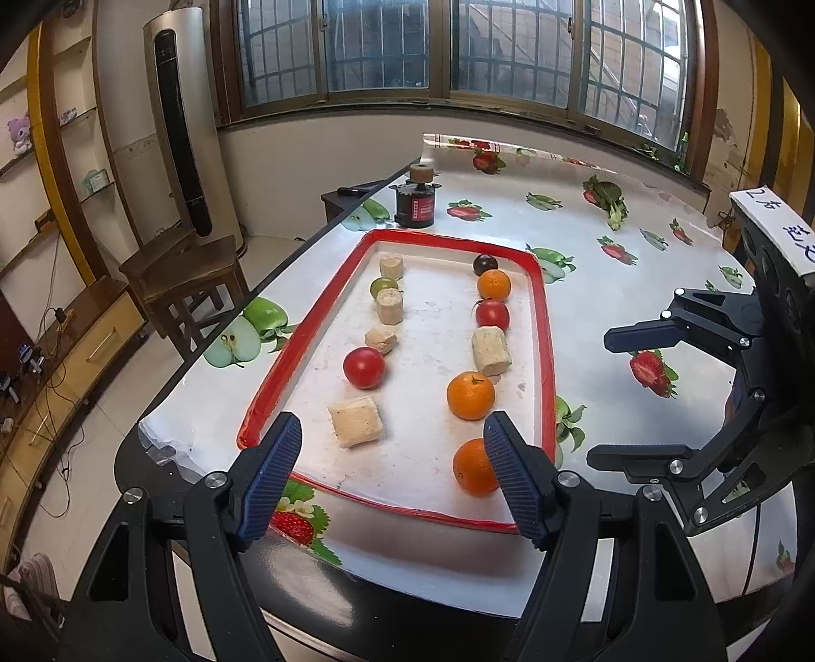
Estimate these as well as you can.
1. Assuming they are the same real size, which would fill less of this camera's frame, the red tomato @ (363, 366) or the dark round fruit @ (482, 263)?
the dark round fruit
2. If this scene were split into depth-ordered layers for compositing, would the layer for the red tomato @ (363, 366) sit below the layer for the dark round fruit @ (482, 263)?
no
